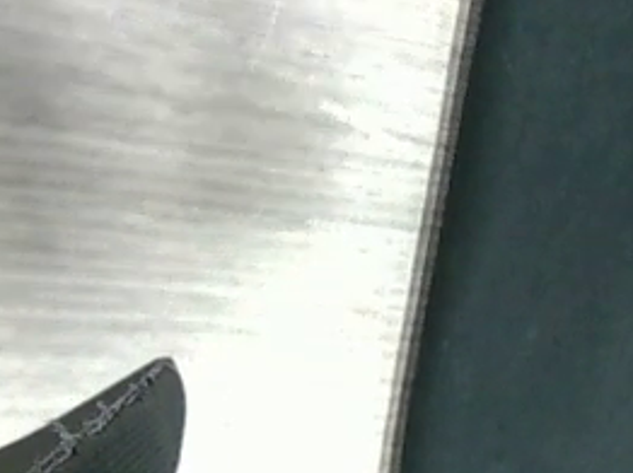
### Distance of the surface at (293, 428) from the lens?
Maybe 8.2 in.

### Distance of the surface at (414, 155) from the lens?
Maybe 7.8 in.

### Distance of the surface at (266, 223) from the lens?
Maybe 7.5 in.

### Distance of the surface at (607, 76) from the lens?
Maybe 8.3 in.

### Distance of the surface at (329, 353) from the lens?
Maybe 8.1 in.

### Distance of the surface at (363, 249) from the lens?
Maybe 7.9 in.

